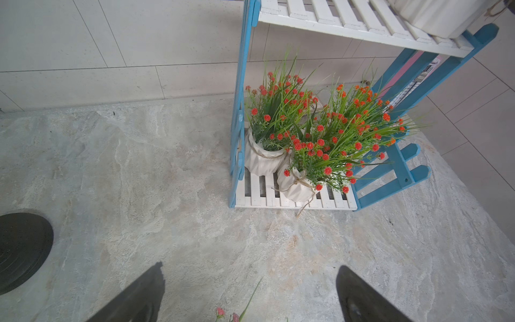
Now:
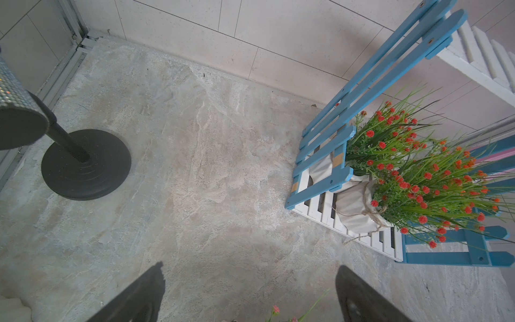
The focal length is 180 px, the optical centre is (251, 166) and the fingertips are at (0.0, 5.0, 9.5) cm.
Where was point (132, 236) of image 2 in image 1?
[71, 305]
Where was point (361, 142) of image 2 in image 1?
[255, 121]
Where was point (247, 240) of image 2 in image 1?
[197, 255]
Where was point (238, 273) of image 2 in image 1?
[194, 291]
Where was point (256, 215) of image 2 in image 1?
[201, 227]
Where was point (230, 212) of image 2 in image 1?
[172, 235]
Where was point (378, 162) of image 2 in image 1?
[277, 133]
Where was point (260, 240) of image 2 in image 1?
[211, 249]
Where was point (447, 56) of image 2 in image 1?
[267, 17]
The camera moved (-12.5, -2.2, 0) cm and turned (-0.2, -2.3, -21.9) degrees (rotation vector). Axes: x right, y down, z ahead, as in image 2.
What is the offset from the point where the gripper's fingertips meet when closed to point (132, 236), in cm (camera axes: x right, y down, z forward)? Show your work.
Match in image 1: (71, 305)
Lens distortion: small
With the camera's turn undone = (71, 305) rotated by (0.2, 2.3, 21.9) degrees = (49, 226)
Parallax in x = 49 - 132 = -83 px
Pixels from centre = 49 - 251 = -202 px
Depth = (focal length * move right - pixels from centre * move ahead) / parallax = (180 * (-12.5) - (-202) * 0) / (-83) = (-2250 - 0) / (-83) = -2250 / (-83) = 27.1 cm
Right of the camera ~ -17.8 cm
Down from the camera ~ 9.9 cm
Offset = (right, down, depth) - fingertips = (-17.8, 9.9, 27.1) - (0.0, 5.0, 9.5) = (-17.8, 4.9, 17.6) cm
Between the fingers? no
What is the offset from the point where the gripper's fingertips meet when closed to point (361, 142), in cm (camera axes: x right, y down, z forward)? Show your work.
Match in image 1: (255, 121)
Lens distortion: small
With the camera's turn undone = (255, 121) rotated by (0.2, 2.3, 21.9) degrees = (279, 126)
Parallax in x = 279 - 361 = -82 px
Pixels from centre = 279 - 251 = 28 px
Depth = (focal length * move right - pixels from centre * move ahead) / parallax = (180 * (-12.5) - 28 * 0) / (-82) = (-2250 - 0) / (-82) = -2250 / (-82) = 27.4 cm
Right of the camera ~ 16.8 cm
Down from the camera ~ -3.4 cm
Offset = (right, down, depth) - fingertips = (16.8, -3.4, 27.4) - (0.0, 5.0, 9.5) = (16.8, -8.4, 17.9) cm
Between the fingers? no
